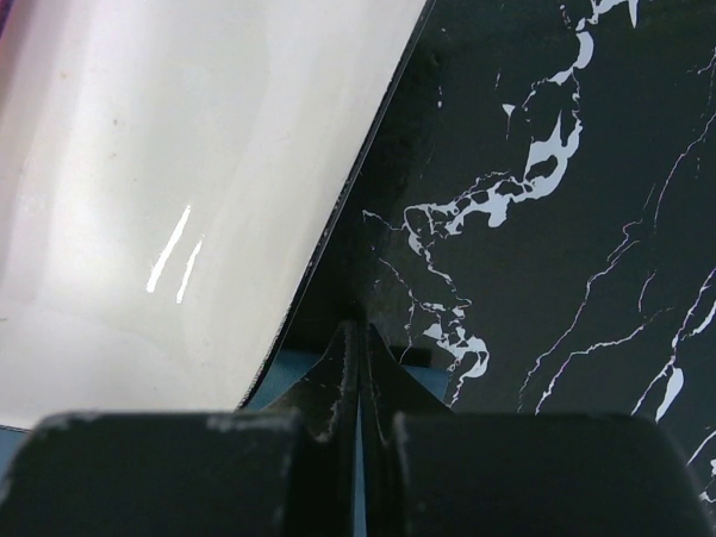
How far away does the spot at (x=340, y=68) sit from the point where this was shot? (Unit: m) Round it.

Close to 0.12 m.

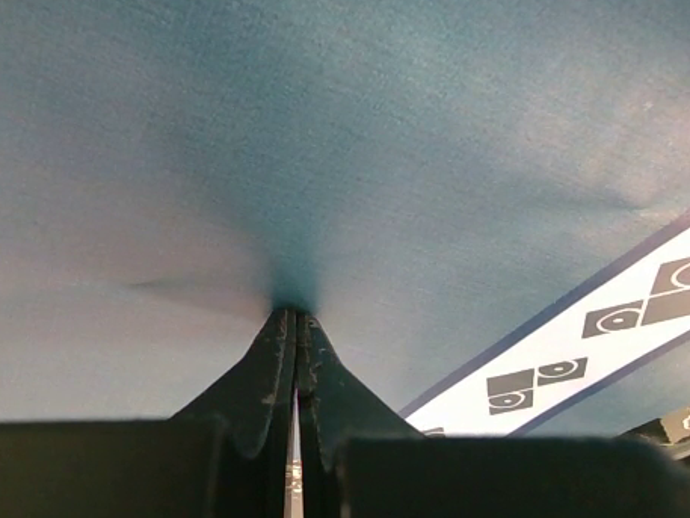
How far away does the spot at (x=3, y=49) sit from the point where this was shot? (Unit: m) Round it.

Close to 0.08 m.

